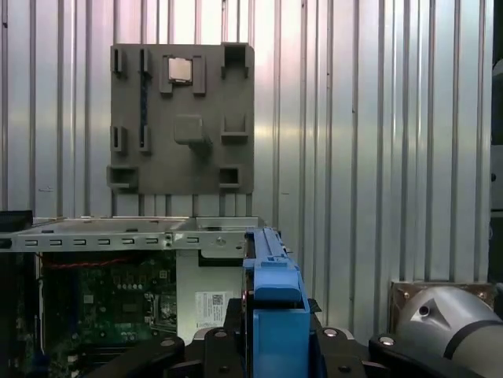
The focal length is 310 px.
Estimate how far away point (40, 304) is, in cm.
37.0
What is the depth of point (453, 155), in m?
0.483
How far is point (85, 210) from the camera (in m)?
0.458
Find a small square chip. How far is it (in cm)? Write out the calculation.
Location: (179, 70)
Endpoints: (180, 57), (180, 82)
Span in pixels = 82 - 57 = 25 px
Physical span ≈ 3.5 cm
Depth = focal length * physical span / span in pixels = 310 * 3.5 / 25 = 43.4 cm
